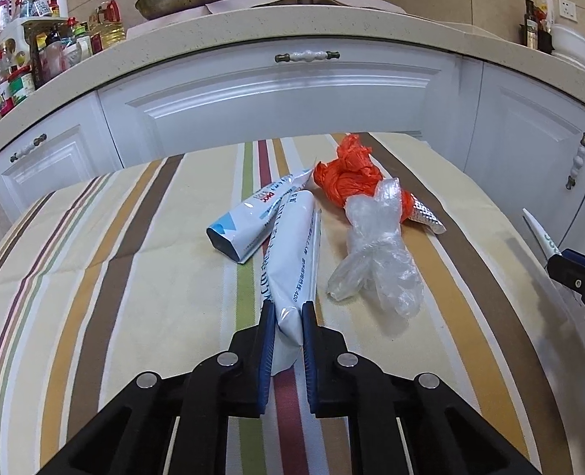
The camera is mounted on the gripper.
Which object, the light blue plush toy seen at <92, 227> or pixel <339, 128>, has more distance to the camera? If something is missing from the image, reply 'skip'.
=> skip
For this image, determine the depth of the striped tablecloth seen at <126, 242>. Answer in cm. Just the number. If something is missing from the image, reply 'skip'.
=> 22.2
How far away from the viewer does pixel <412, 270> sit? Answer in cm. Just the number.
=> 12.2
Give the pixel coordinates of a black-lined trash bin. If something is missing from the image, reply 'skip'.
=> skip
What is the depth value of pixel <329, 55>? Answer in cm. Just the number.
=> 38.5
